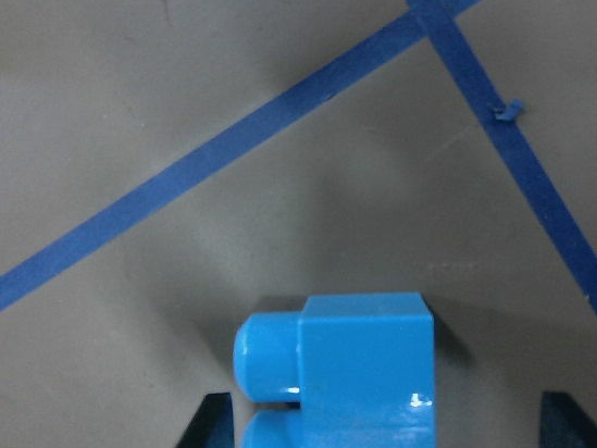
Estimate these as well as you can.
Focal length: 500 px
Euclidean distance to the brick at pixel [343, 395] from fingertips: 2.6 centimeters
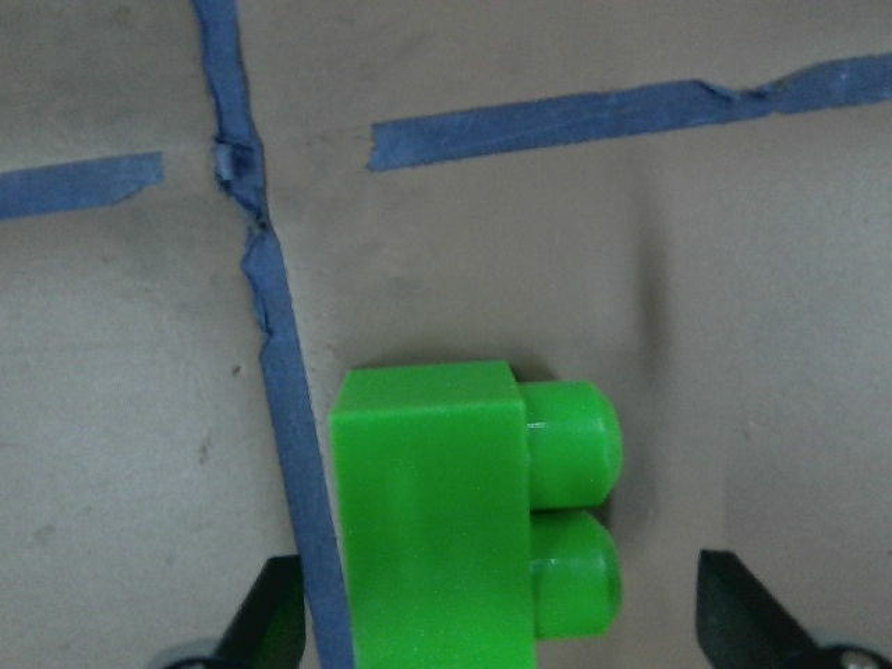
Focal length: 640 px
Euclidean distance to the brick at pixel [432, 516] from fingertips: 4.2 centimeters
